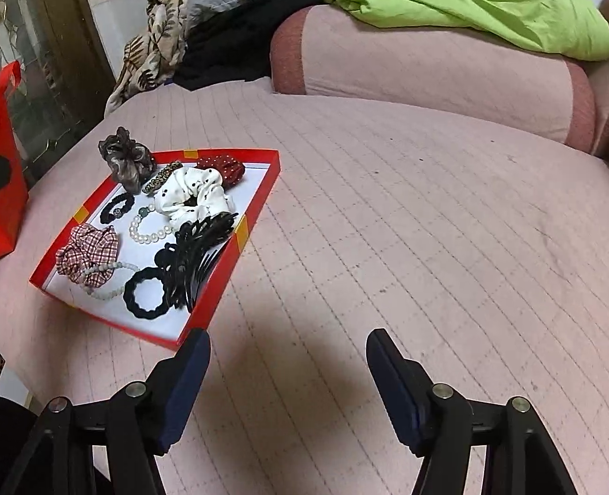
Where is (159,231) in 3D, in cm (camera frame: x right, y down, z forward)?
(-16.2, -1.9, 29.4)

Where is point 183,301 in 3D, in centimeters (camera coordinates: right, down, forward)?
(-10.6, 4.8, 23.6)

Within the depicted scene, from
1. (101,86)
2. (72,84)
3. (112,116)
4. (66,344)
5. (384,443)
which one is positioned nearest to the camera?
(384,443)

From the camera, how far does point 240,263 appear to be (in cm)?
27.6

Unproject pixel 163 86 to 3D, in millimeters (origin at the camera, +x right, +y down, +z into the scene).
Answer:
(-429, -506, 719)

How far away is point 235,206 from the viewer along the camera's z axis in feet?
1.05

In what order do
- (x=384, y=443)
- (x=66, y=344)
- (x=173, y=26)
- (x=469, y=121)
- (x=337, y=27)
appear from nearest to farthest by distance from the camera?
(x=384, y=443), (x=66, y=344), (x=469, y=121), (x=337, y=27), (x=173, y=26)

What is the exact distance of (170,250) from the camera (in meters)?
0.24

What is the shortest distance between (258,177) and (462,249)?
0.25 m

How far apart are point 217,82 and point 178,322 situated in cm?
65.5

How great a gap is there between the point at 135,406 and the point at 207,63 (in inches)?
32.54

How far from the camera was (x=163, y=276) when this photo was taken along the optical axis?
0.25 meters

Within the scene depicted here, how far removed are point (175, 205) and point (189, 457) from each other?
240 mm

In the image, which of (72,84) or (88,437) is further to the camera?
(72,84)

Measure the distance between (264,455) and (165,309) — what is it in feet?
0.49

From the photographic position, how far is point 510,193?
0.31 m

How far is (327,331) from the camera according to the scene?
0.729 feet

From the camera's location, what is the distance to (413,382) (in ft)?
0.25

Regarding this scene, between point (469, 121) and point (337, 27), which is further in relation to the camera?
point (337, 27)

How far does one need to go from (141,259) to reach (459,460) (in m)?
0.32

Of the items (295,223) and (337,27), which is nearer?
(295,223)

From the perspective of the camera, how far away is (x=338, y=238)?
0.946ft

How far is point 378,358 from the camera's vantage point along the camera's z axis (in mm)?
97
